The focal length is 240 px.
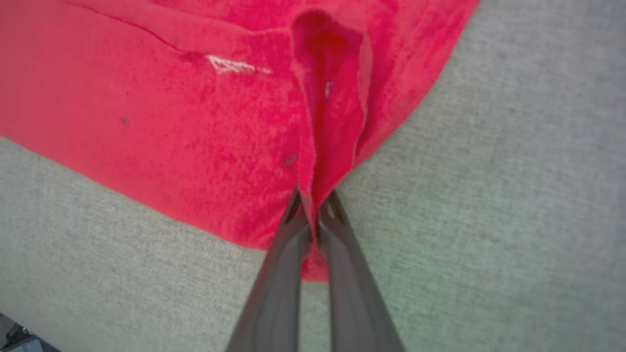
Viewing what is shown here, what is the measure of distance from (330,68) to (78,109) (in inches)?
4.65

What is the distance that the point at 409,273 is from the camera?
0.316 feet

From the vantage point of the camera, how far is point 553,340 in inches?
3.55

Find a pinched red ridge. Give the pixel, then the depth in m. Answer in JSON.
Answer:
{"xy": [327, 112], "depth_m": 0.092}

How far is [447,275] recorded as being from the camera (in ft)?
0.310

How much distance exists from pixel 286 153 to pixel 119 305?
4.69 inches

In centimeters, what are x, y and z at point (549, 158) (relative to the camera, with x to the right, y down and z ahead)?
(9.2, -0.6, 8.9)

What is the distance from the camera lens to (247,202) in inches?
3.91

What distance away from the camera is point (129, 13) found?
0.102m

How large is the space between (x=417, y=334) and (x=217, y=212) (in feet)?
0.323

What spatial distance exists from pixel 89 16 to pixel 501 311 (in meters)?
0.220

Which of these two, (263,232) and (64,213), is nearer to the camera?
(263,232)

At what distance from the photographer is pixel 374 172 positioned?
0.096 m

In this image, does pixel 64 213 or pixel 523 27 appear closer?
pixel 523 27

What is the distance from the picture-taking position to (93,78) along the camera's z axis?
0.348ft

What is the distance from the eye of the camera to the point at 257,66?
9.6 cm

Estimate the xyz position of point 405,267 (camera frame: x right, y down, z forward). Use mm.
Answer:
(38, 38, 96)
